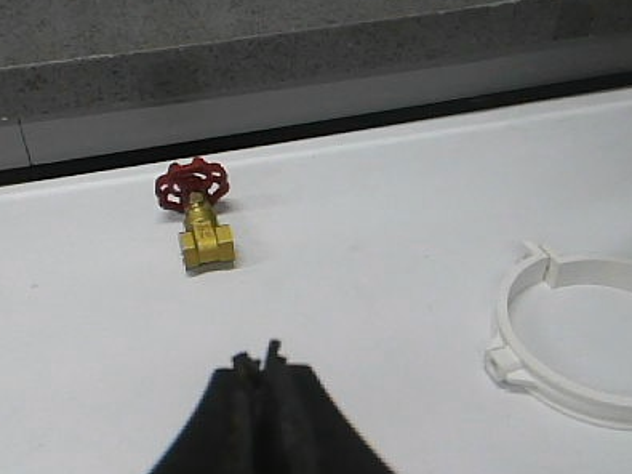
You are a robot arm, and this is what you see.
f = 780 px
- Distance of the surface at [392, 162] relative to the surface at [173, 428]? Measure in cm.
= 28.2
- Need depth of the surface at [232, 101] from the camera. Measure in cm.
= 59.8
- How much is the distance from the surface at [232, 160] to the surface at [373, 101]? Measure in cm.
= 12.4
